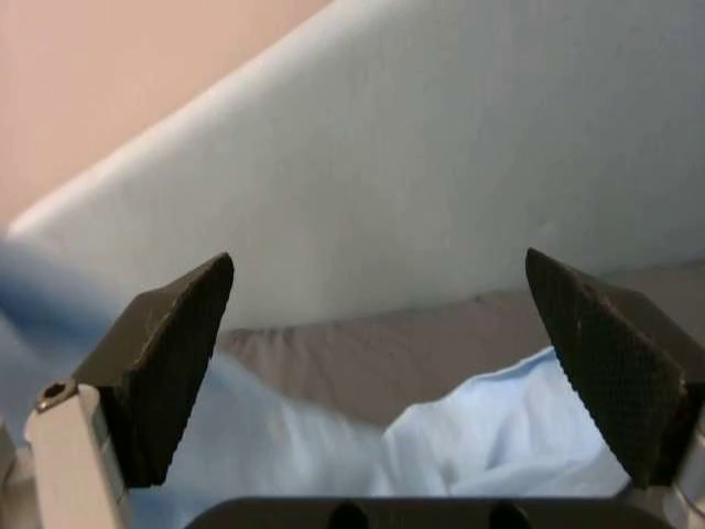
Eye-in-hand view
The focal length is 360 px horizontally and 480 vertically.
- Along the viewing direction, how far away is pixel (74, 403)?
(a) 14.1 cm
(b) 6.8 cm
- b
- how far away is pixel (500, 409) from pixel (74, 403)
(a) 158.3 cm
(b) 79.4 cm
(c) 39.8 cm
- c
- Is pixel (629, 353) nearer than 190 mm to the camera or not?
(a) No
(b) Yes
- b
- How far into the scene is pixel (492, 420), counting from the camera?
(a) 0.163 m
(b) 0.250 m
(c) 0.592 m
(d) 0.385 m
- d
